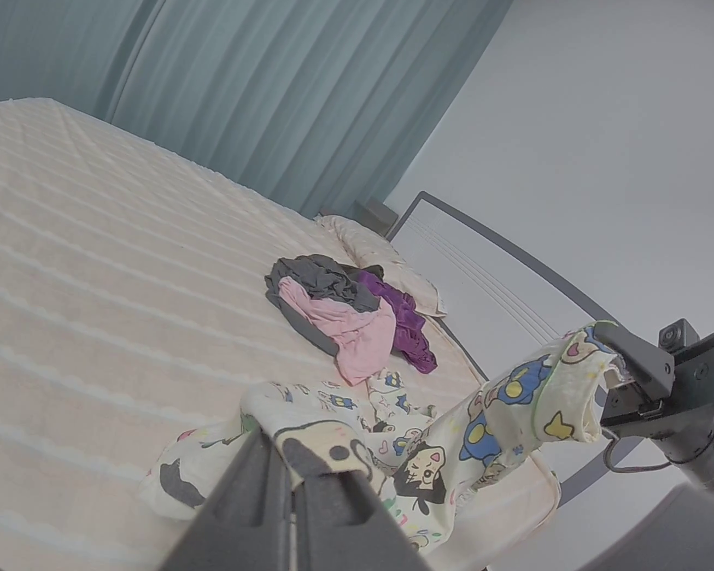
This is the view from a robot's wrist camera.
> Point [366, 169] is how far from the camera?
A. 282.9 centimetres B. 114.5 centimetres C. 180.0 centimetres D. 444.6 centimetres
C
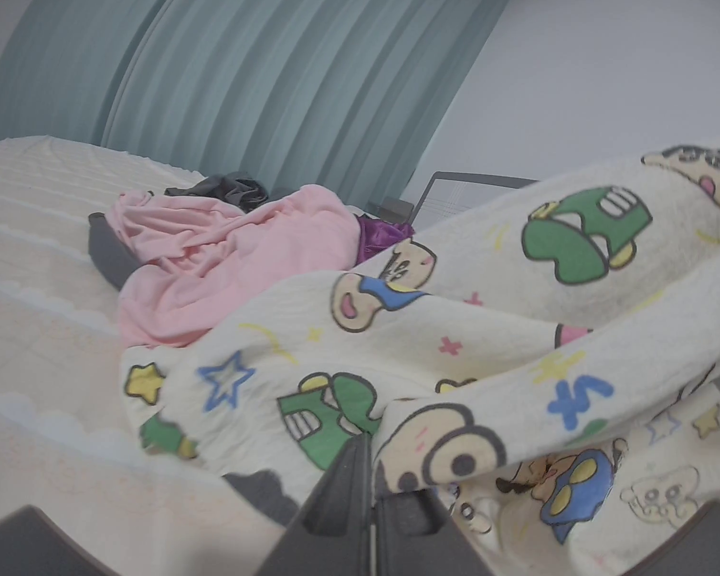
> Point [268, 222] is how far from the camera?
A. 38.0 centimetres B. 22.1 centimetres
B
